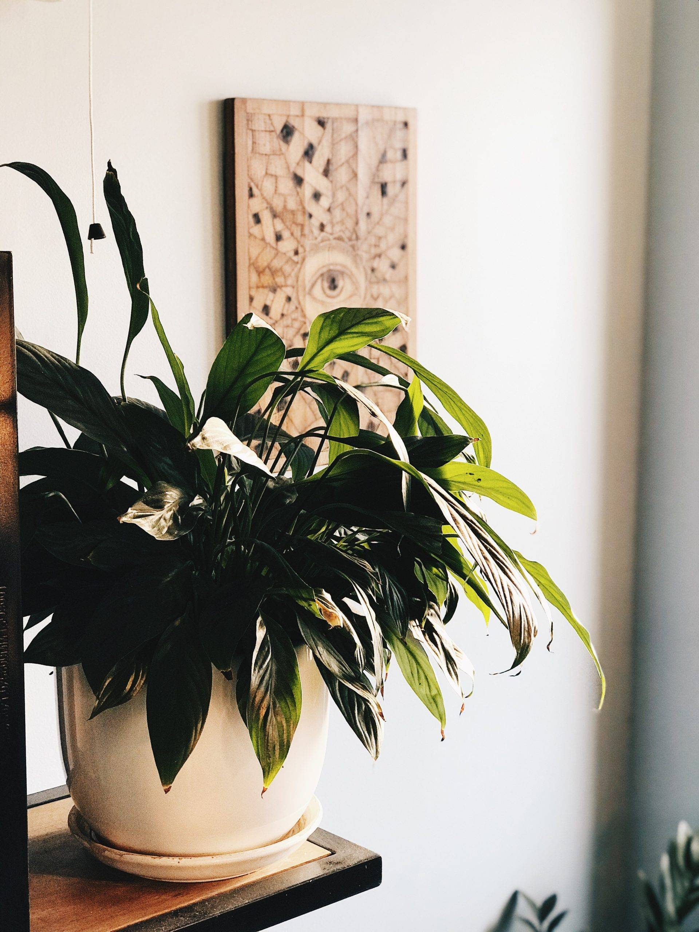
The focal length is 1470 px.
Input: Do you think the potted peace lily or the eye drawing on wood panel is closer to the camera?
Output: The potted peace lily.
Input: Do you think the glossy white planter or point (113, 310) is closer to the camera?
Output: The glossy white planter.
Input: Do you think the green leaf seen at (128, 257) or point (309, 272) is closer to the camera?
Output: The green leaf seen at (128, 257).
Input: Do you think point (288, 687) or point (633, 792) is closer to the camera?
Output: Point (288, 687).
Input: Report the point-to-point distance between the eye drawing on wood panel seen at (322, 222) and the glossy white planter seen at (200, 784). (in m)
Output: 0.84 m.
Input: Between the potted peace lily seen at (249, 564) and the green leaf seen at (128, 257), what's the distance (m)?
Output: 0.25 m.
